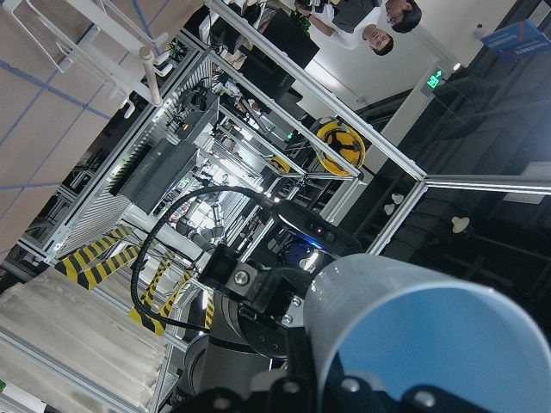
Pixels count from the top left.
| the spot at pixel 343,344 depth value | 0.19 metres |
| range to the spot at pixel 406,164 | 1.29 metres |
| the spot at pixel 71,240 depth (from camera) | 1.87 metres |
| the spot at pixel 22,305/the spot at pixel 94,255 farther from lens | the spot at pixel 22,305 |
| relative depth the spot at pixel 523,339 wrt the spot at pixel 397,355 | -0.07 metres |
